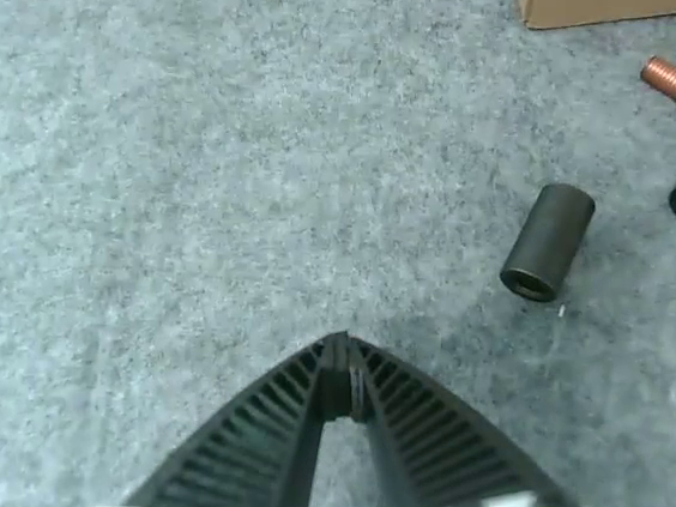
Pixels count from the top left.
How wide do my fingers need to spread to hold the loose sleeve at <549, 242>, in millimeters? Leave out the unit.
17

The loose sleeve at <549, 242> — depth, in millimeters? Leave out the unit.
161

